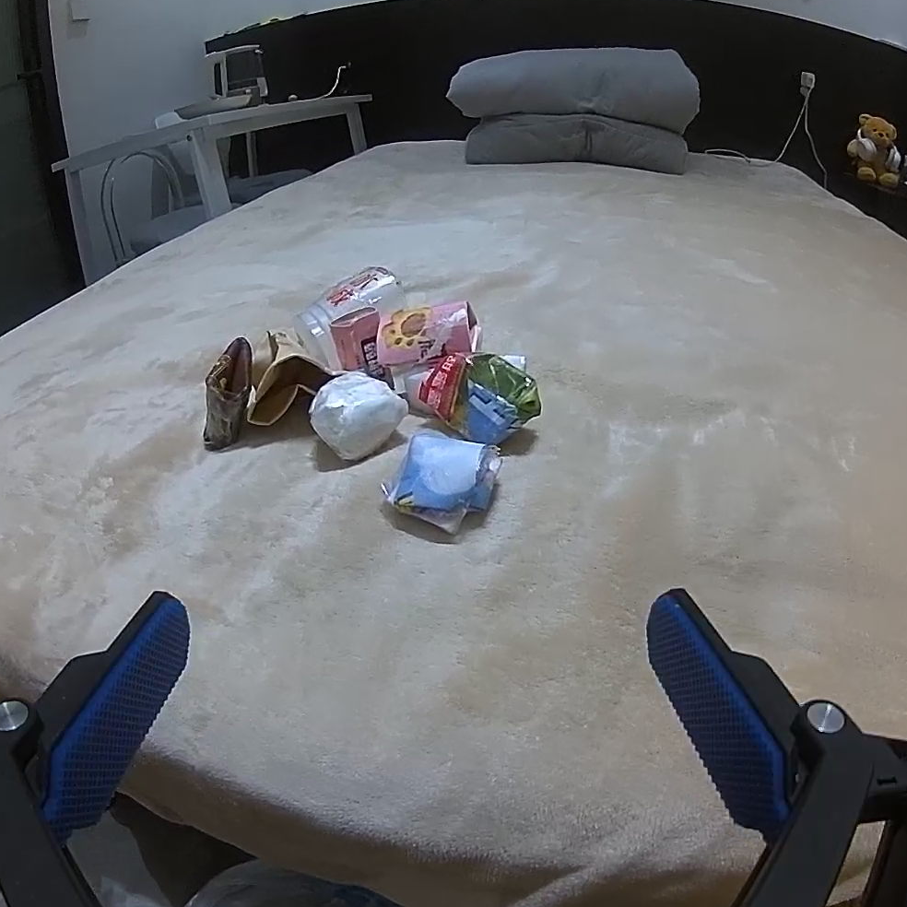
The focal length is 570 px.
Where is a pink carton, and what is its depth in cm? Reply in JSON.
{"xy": [420, 335], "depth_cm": 32.2}
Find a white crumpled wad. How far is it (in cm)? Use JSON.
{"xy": [358, 415], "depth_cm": 29.1}
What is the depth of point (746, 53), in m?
1.281
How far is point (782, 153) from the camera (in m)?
1.386
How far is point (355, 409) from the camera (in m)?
0.291
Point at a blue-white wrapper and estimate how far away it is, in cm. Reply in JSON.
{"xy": [445, 484], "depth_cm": 25.1}
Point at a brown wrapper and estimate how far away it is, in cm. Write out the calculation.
Position in the image: (229, 394)
Edges: (224, 448), (230, 344)
Apparent span = sqrt((230 - 224)**2 + (448 - 344)**2) = 104 px
Real span ~ 6.1 cm
Distance from the camera = focal length * real span / apparent span = 570 * 6.1 / 104 = 33.4 cm
